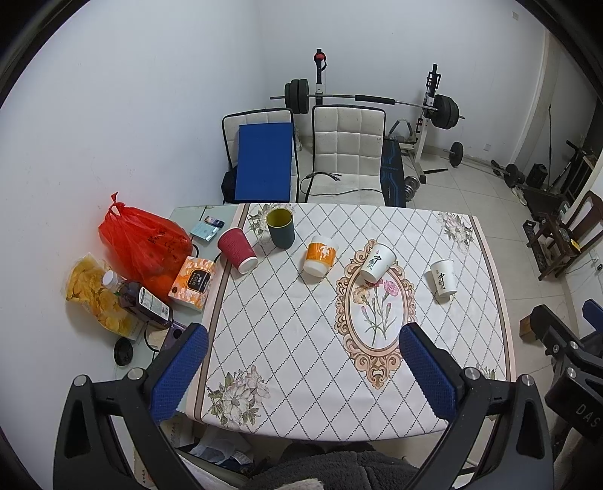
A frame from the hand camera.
The width across the red paper cup at [237, 250] works out to 7.0 centimeters.
Physically, the red paper cup at [237, 250] is about 12.2 centimeters in length.
The orange-and-white cup at [319, 258] has a width of 7.2 centimeters.
The width of the white printed cup at [377, 261] is 6.0 centimeters.
Between the dark bottle at [141, 303] and the red plastic bag at [144, 241], the lens is nearest to the dark bottle.
